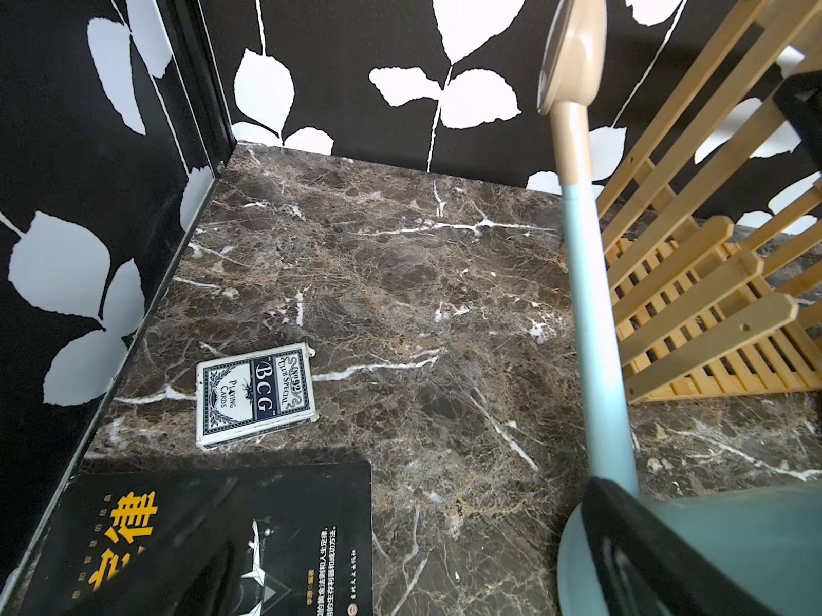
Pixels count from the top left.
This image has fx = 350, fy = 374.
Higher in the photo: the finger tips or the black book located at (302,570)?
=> the finger tips
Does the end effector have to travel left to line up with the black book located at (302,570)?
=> yep
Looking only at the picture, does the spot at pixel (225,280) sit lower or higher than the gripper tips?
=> higher
